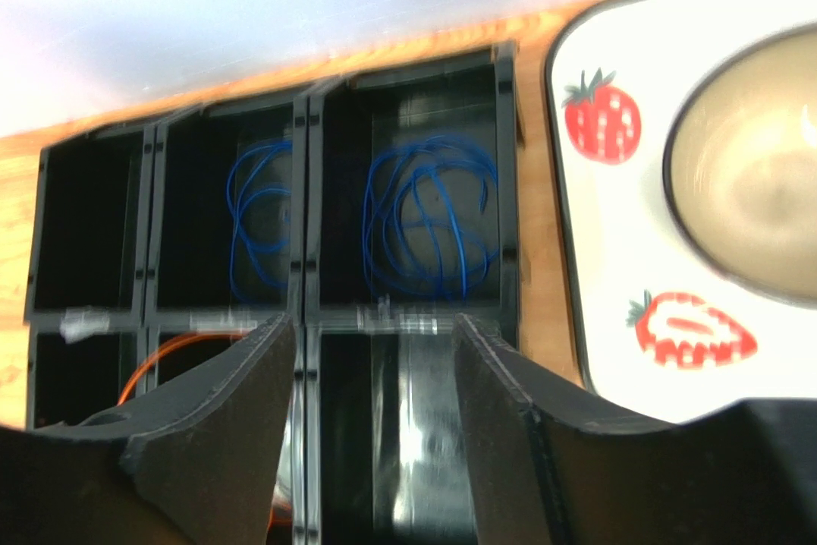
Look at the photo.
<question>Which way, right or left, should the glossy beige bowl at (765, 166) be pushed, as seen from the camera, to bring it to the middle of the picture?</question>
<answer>left</answer>
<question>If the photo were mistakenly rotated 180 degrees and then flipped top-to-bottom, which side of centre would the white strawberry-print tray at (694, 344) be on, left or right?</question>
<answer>left</answer>
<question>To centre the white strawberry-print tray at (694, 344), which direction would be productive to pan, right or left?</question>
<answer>right</answer>
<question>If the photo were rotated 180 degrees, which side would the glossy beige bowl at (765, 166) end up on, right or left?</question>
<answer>left</answer>
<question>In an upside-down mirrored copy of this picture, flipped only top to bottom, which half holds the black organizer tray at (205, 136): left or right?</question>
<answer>left</answer>
